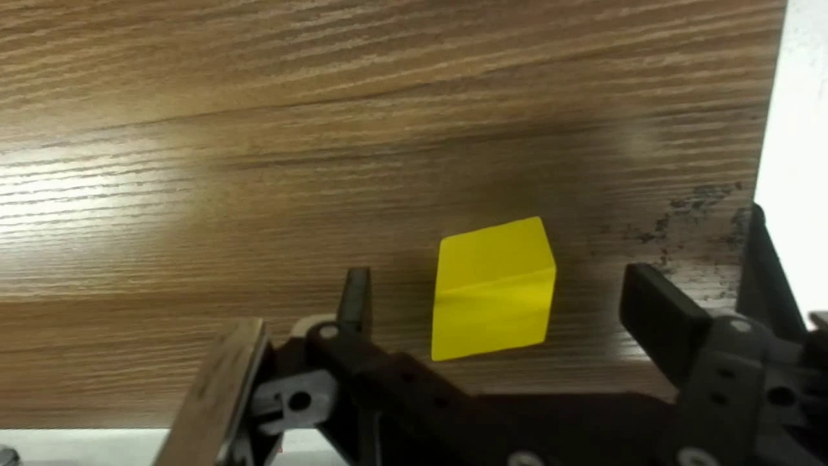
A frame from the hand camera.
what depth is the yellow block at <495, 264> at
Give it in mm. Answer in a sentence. Relative to the camera, the yellow block at <495, 264> sits at a depth of 190 mm.
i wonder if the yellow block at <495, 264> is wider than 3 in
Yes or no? No
